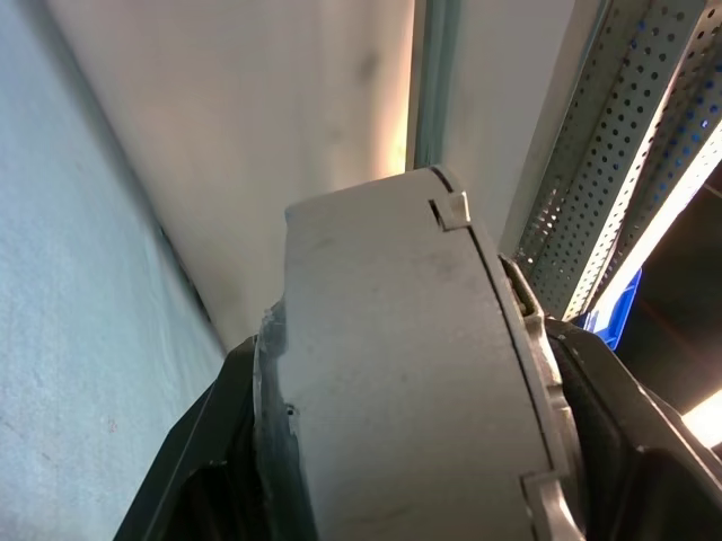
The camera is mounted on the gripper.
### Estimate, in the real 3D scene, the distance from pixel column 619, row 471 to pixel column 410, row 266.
0.041 metres

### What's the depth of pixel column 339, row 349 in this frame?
0.069 metres

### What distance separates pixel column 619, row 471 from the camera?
0.061 metres

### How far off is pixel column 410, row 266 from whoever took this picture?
0.073 metres

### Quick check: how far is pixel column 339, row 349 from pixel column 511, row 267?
0.034 metres

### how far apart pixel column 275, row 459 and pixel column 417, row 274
0.036 metres

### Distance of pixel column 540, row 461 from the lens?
0.060 metres

